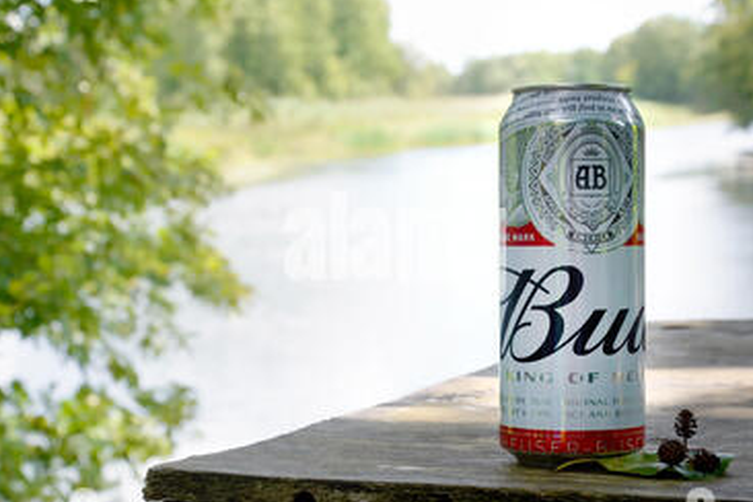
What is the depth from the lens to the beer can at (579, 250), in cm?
63.5
